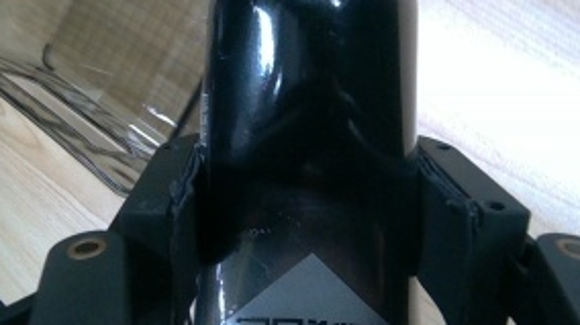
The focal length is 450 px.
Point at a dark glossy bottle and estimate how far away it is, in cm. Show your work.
Location: (309, 229)
Edge pixels: (203, 138), (413, 146)
Size in the image = sqrt((413 - 203)^2 + (146 - 138)^2) = 210 px
True size ≈ 4.0 cm
Distance from the camera = focal length * true size / size in the image = 450 * 4.0 / 210 = 8.6 cm
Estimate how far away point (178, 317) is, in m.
0.076
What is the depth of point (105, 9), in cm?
26.8
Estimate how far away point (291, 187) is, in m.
0.079
